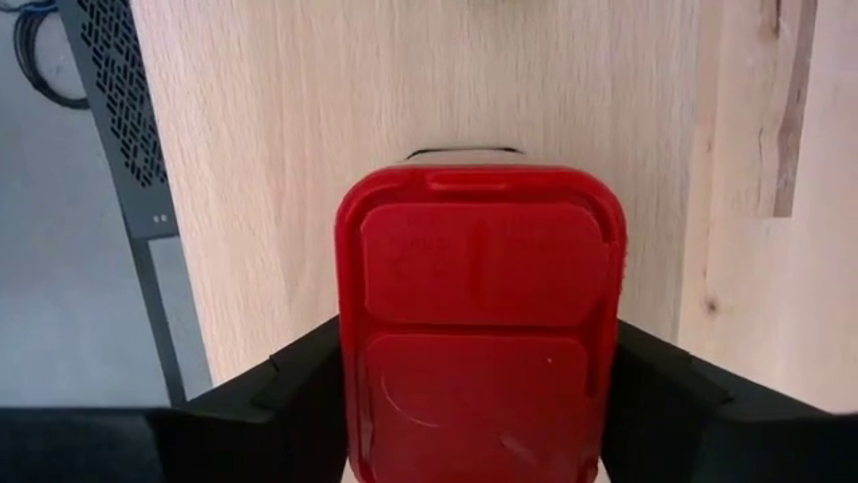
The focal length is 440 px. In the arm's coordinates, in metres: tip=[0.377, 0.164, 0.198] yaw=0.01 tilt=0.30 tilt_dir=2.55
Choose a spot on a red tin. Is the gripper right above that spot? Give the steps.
Red tin: at (479, 309)
Where the gripper would land: (472, 321)
Error right in the picture ≈ 0.006 m
Error up in the picture ≈ 0.015 m
Picture right, in the arm's axes = (cos(yaw), sin(yaw)) = (cos(0.01), sin(0.01)) = (1.000, 0.010)
Picture up, in the arm's axes = (-sin(yaw), cos(yaw)) = (-0.010, 1.000)
Move = error right * picture right + error up * picture up = 0.006 * (1.000, 0.010) + 0.015 * (-0.010, 1.000) = (0.006, 0.015) m
Goal = tip + move = (0.377, 0.164) + (0.006, 0.015) = (0.383, 0.179) m
Distance to move = sqrt(0.006^2 + 0.015^2) = 0.016 m
Lined up (within 0.02 m)? 0.016 < 0.02, so yes
